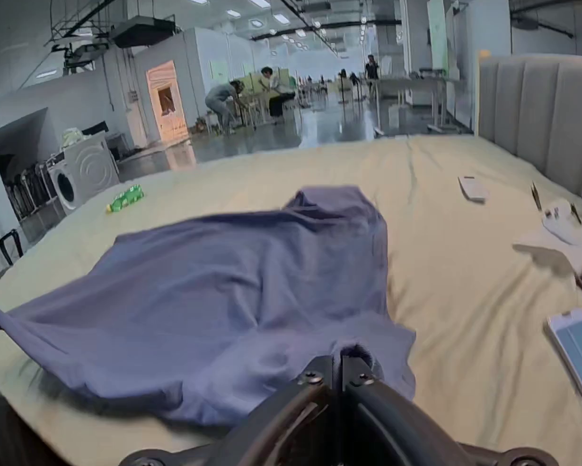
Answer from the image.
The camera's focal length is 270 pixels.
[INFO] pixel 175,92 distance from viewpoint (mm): 6486
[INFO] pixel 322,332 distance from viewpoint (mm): 275
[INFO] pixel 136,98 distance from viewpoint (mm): 6506
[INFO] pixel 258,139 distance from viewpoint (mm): 4377
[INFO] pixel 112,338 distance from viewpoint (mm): 326
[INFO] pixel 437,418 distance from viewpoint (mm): 175
